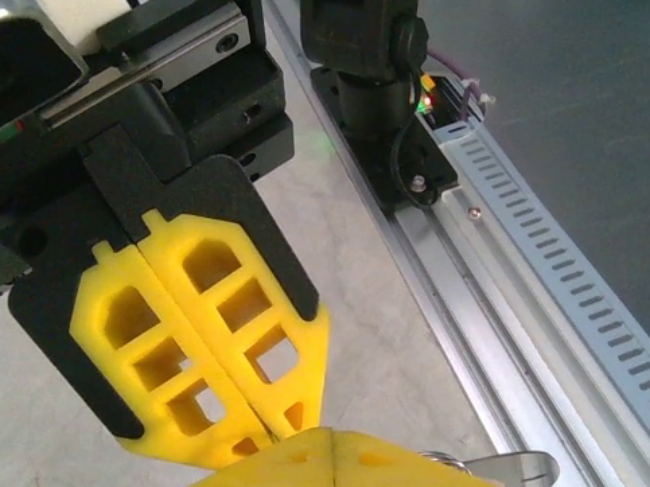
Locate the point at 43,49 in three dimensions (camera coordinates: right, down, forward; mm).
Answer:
(-34, -23, 64)

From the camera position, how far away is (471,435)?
1.060 feet

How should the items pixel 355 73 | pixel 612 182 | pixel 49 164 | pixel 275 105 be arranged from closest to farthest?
1. pixel 49 164
2. pixel 275 105
3. pixel 355 73
4. pixel 612 182

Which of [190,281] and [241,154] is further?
[241,154]

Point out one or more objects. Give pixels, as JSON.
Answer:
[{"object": "silver blade", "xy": [520, 470]}]

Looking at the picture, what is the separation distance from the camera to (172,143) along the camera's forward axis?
103 millimetres

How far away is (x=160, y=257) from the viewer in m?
0.102

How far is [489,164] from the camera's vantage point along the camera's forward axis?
0.452 meters

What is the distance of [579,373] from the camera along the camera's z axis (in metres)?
0.337

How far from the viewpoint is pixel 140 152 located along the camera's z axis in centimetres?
10.2

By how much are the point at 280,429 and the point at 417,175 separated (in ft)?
1.155

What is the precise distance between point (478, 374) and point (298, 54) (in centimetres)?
39.2

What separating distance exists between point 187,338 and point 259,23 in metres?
0.073

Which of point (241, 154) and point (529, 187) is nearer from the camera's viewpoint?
point (241, 154)

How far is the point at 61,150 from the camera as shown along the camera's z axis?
0.099 meters

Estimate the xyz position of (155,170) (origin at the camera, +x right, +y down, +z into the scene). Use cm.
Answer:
(-3.3, -1.4, 10.2)

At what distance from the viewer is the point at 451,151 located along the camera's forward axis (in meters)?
0.466

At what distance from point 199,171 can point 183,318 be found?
0.029m
